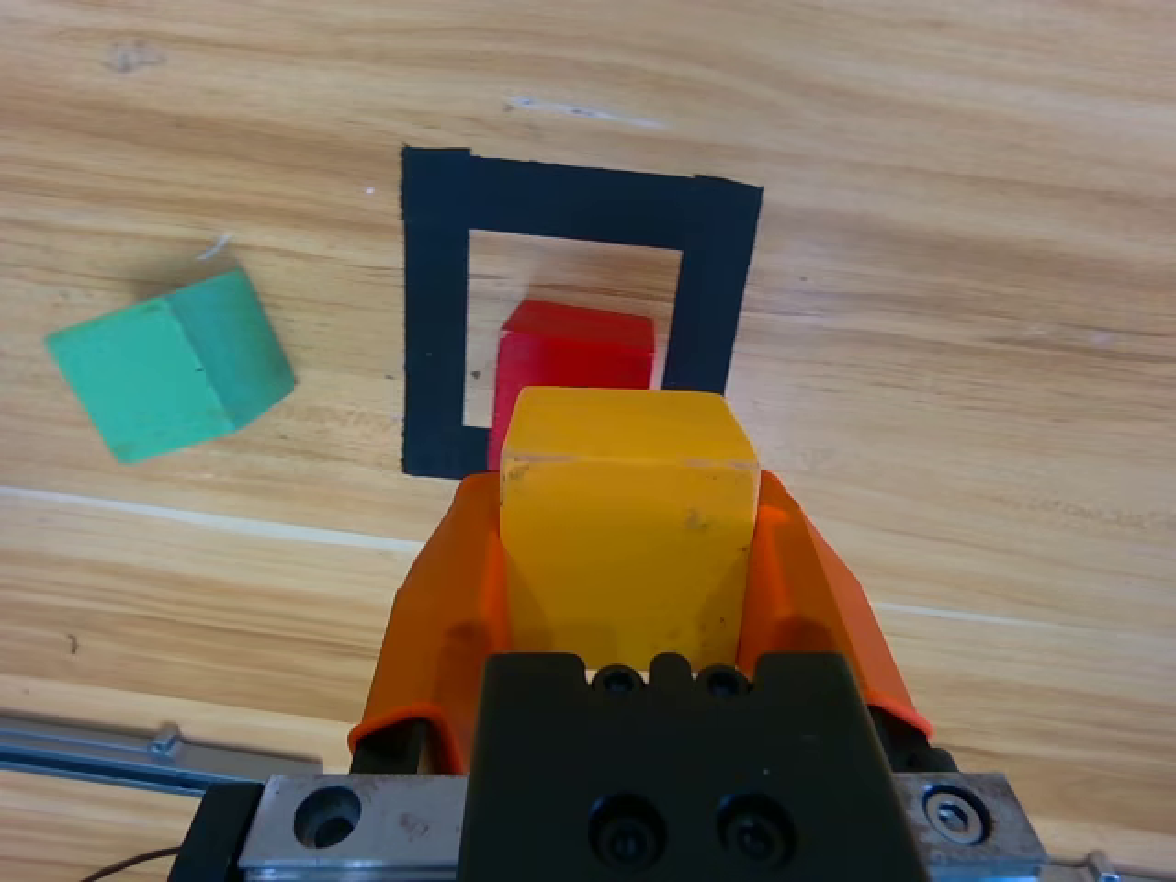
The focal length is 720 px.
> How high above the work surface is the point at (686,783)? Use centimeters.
around 16.4 cm
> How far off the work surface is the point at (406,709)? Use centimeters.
around 14.8 cm
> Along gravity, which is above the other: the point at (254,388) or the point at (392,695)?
the point at (392,695)
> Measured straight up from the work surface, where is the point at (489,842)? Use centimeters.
around 17.2 cm
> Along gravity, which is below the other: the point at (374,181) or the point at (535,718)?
the point at (374,181)
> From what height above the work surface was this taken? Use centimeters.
around 21.5 cm
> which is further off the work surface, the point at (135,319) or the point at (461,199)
the point at (135,319)
